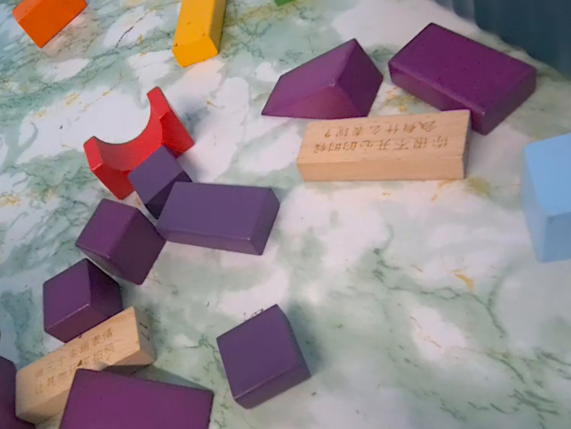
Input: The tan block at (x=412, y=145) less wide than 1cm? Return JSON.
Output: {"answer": false}
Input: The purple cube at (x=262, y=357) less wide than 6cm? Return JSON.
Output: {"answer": true}
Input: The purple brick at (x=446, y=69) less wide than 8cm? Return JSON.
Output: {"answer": true}
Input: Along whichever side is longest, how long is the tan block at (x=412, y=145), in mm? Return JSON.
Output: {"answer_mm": 73}
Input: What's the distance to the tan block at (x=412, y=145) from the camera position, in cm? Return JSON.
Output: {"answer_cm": 21.5}
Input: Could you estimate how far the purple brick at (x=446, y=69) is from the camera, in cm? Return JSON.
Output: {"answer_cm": 22.6}
